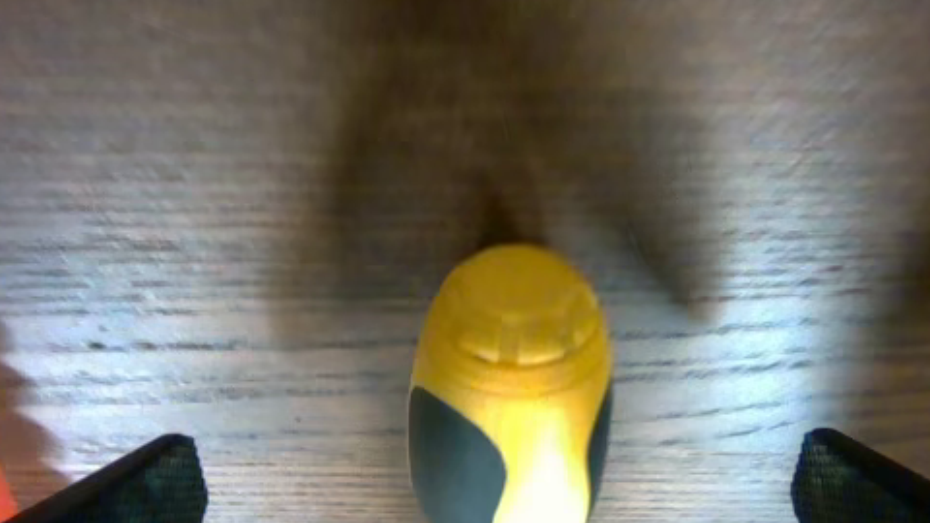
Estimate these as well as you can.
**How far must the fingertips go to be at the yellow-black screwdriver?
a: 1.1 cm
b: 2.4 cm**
b

